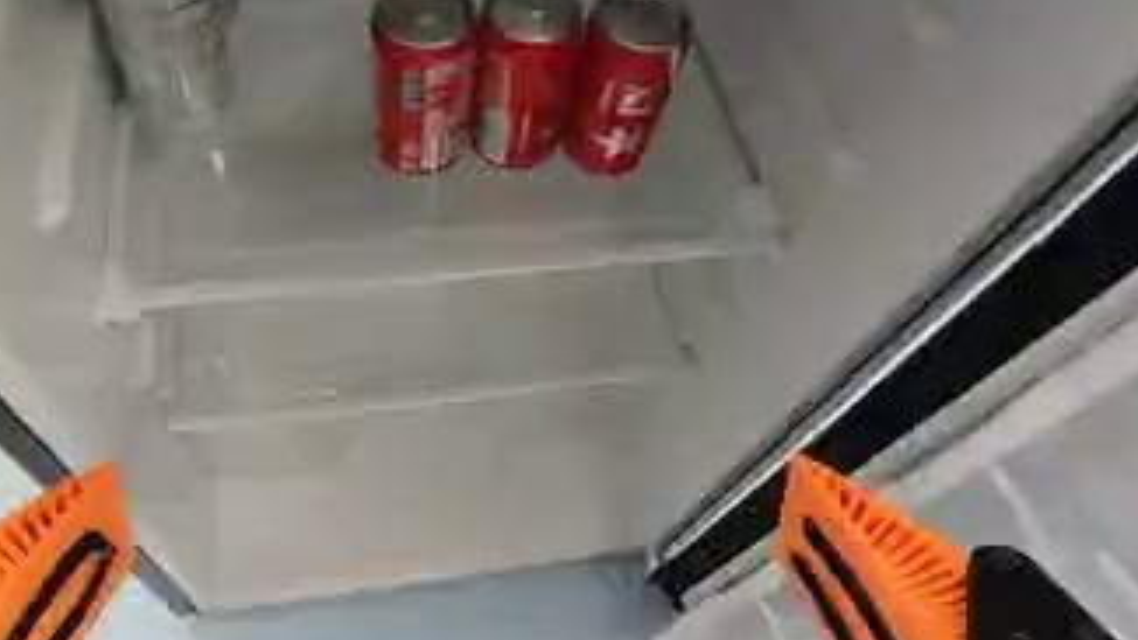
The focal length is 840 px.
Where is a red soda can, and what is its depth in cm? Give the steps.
Position in the image: (533, 22)
Endpoints: (482, 67), (573, 73)
Span in the image = √((573 - 482)² + (73 - 67)²) = 91 px
True span ≈ 5.0 cm
Distance = focal length · true span / span in the image = 840 · 5.0 / 91 = 46.2 cm
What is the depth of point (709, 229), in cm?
50.5
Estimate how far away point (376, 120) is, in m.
0.490
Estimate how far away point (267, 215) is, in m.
0.494
